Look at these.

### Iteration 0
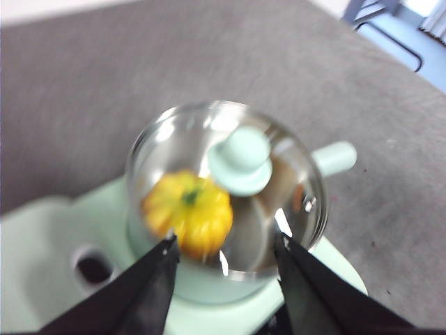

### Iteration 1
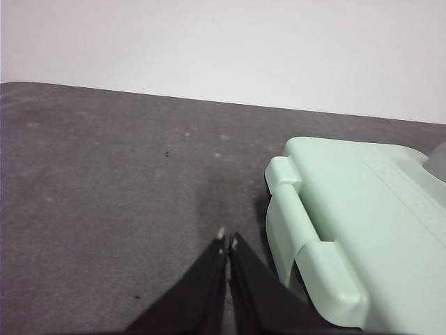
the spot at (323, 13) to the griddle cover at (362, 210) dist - 55 centimeters.
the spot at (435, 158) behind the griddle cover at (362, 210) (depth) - 7 centimeters.
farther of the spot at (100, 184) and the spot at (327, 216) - The spot at (100, 184).
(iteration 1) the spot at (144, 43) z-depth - 64 centimeters.
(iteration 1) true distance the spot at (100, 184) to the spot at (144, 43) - 38 centimeters.
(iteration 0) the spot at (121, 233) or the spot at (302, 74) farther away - The spot at (302, 74).
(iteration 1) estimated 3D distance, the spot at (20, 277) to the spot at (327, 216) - 24 centimeters.
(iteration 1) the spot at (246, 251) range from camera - 10 centimeters.
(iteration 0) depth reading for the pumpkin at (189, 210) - 26 centimeters.
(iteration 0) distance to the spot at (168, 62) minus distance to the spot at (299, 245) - 43 centimeters.
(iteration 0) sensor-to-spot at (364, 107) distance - 60 centimeters.
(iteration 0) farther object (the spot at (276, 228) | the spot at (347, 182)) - The spot at (347, 182).
